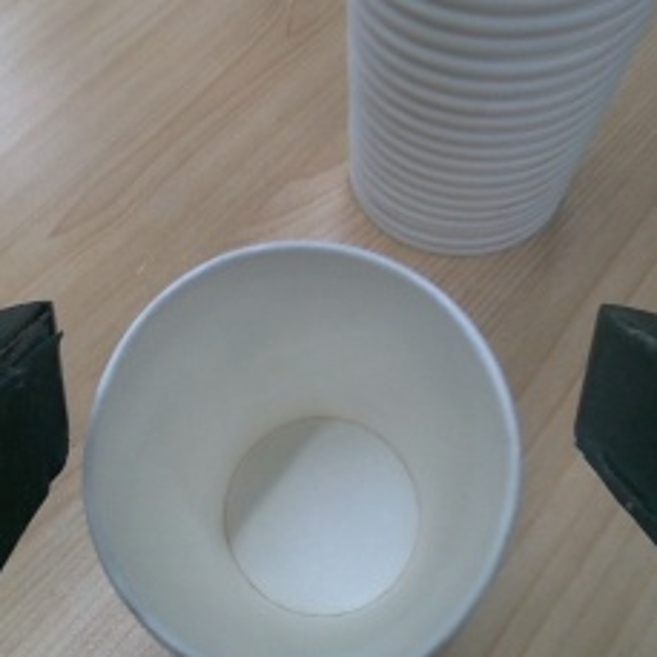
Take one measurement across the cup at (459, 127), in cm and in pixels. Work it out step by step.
Physical size ≈ 6.5 cm
Edges: (351, 127), (595, 127)
Apparent size = 595 - 351 = 244 px
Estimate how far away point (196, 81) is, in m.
0.24
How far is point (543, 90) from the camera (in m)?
0.14
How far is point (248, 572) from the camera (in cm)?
16.9
